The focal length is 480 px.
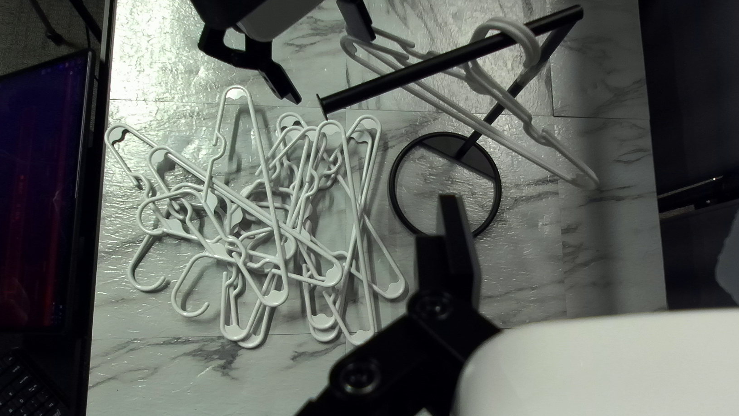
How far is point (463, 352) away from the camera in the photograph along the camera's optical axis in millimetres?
90

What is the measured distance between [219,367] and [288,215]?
8.24 inches

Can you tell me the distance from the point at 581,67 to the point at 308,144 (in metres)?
0.434

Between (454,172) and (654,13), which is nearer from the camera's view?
(454,172)

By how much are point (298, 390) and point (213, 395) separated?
103 mm

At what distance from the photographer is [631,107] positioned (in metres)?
0.727

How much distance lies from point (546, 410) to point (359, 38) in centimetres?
44.6

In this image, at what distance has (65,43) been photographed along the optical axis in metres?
1.388

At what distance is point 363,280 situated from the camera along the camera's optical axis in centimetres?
64.1

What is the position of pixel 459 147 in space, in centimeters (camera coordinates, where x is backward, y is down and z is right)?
(-68.6, -8.6, 12.8)

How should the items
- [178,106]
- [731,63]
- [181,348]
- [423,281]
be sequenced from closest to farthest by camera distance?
[423,281], [181,348], [178,106], [731,63]

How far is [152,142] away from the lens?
64.4 cm

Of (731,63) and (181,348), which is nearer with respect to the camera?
(181,348)

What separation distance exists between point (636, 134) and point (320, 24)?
500mm

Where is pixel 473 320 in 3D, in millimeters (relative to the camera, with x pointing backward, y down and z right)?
(-97, 23, 21)

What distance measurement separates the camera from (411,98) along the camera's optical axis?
697 mm

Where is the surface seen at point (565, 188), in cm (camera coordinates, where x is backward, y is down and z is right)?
(-69.4, -2.8, 28.8)

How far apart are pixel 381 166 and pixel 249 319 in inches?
10.53

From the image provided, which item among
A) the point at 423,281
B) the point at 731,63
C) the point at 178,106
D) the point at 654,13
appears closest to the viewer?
the point at 423,281

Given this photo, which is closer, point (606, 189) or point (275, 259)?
point (275, 259)

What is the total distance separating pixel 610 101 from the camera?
28.54 inches

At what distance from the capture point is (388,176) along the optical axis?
2.206 ft

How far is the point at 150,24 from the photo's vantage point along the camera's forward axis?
0.677m
